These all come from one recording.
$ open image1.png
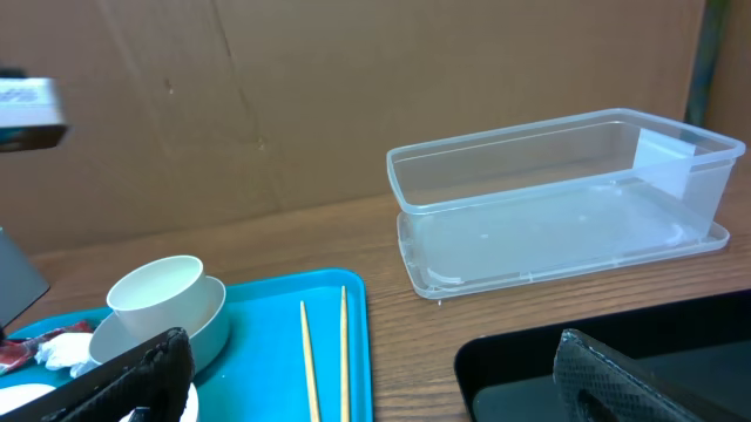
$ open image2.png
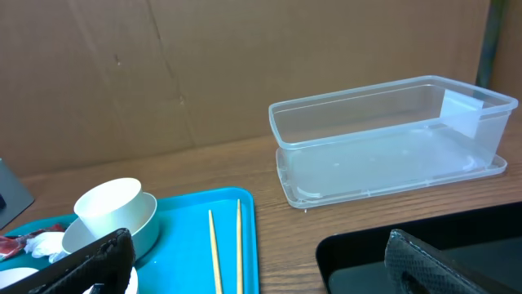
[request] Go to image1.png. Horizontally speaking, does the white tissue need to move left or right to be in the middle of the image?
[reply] right
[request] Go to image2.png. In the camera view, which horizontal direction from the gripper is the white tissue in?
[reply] left
